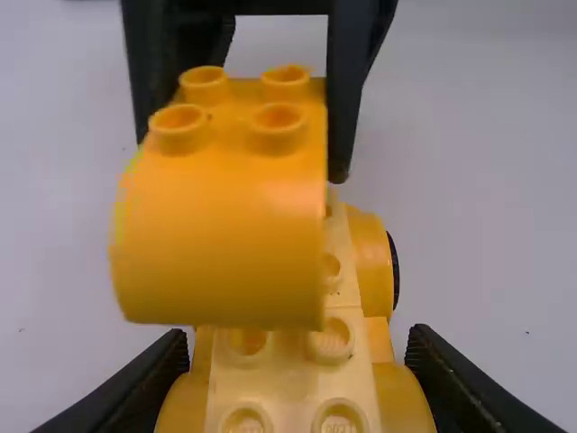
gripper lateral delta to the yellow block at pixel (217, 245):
1.2 centimeters to the left.
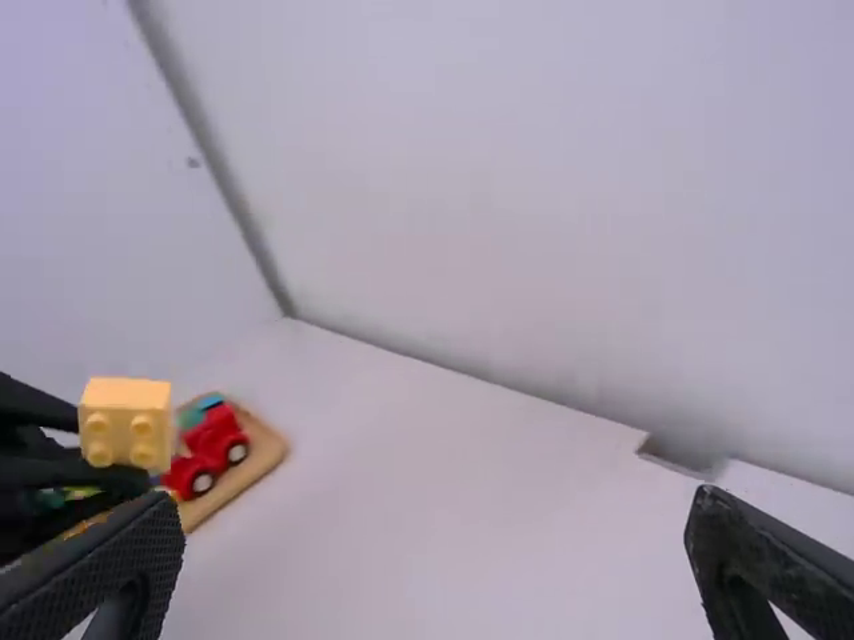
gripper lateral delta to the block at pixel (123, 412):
12.8 centimeters to the left.
